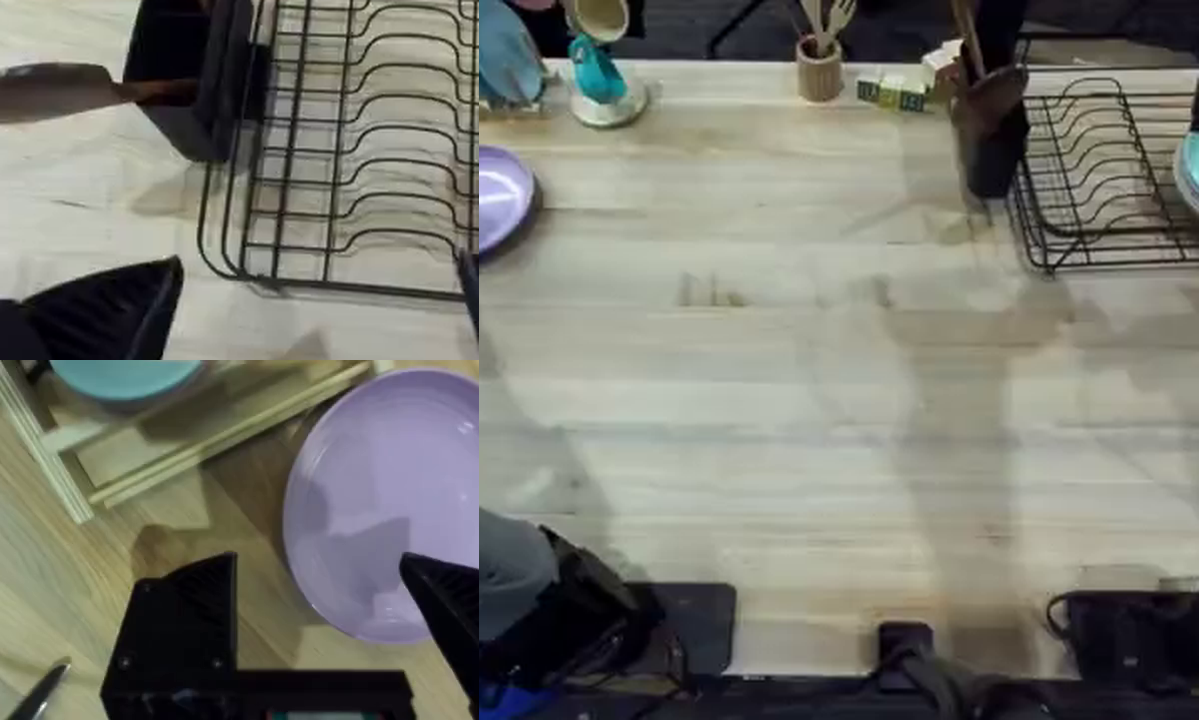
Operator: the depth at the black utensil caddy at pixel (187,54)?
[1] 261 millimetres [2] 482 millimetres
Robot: [2]
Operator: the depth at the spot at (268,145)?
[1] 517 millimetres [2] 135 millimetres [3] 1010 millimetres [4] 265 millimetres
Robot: [1]
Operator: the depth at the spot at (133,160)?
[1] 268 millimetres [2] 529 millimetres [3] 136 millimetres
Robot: [2]
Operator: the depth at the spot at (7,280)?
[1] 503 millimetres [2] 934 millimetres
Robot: [1]
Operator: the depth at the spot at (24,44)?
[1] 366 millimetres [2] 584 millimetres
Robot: [2]
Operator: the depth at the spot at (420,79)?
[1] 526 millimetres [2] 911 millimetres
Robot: [1]
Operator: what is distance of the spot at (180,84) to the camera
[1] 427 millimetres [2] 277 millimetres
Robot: [1]
